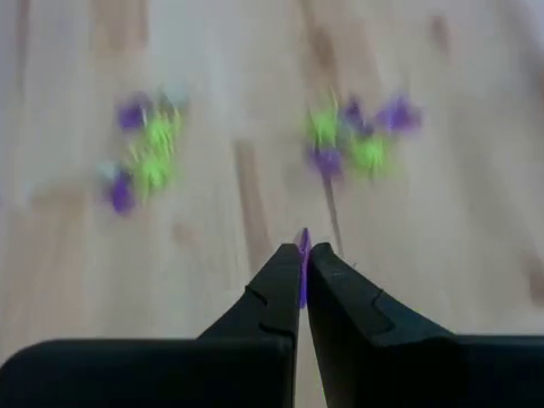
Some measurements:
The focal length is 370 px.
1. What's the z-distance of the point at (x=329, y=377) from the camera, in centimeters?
~8.1 cm
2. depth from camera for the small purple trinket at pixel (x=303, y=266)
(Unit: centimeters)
~9.2 cm
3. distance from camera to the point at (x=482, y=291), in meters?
~0.162 m
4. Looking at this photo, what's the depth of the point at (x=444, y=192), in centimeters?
~17.8 cm
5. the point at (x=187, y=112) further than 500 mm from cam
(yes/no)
No
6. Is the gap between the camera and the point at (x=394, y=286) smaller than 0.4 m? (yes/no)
Yes
